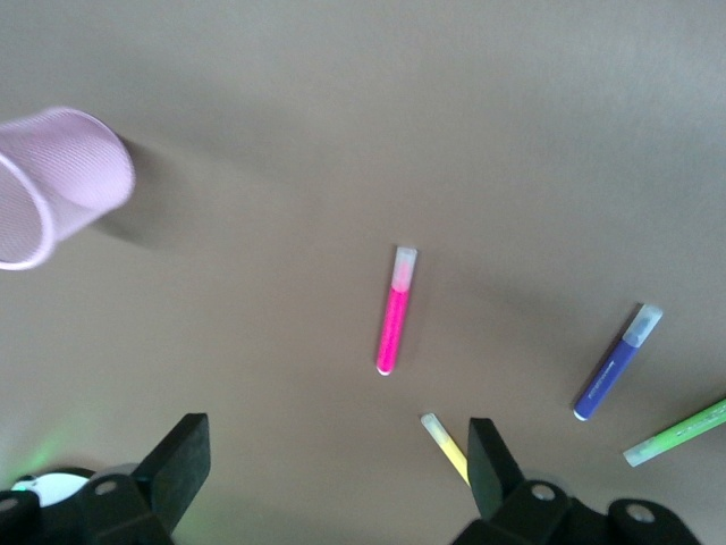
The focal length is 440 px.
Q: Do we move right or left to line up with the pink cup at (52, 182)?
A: left
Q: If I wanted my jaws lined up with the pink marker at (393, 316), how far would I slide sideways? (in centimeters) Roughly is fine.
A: 3 centimeters to the right
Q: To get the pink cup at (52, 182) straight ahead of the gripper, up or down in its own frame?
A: up
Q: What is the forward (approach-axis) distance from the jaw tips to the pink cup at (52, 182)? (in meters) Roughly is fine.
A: 0.12 meters
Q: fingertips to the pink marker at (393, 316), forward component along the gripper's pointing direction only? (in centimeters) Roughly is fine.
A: 22 centimeters
